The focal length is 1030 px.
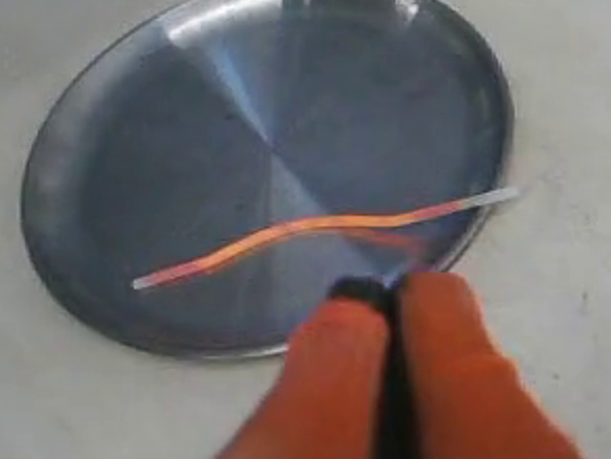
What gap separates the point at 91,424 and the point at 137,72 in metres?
0.222

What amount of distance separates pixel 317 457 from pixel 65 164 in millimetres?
524

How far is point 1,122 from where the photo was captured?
2.079 ft

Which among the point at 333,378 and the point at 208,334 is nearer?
the point at 333,378

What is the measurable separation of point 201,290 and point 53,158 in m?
0.128

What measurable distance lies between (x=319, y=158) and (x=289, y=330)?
0.347 feet

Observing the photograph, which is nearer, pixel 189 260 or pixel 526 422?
pixel 526 422

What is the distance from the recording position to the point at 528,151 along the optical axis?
53.1cm

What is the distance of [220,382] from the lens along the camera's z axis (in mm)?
490

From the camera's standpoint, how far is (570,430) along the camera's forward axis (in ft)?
1.437

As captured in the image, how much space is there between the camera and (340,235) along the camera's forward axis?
524 millimetres

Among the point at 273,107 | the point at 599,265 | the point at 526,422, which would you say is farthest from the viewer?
the point at 273,107

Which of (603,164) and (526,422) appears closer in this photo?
(526,422)

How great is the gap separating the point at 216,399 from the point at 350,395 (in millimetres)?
401

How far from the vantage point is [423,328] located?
0.102 m

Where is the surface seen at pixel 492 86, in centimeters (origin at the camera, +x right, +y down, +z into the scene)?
(10.1, -7.6, 54.9)

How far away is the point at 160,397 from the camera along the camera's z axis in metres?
0.493

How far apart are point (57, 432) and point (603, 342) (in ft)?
0.809

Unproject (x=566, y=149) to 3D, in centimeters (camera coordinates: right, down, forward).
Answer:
(13.5, -4.0, 52.6)

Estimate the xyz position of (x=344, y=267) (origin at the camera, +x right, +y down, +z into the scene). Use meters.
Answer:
(0.019, 0.018, 0.512)

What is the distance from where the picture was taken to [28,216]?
0.559 metres

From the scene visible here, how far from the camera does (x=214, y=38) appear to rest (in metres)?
0.628

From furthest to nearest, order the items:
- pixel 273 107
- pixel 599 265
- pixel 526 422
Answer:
pixel 273 107 > pixel 599 265 > pixel 526 422
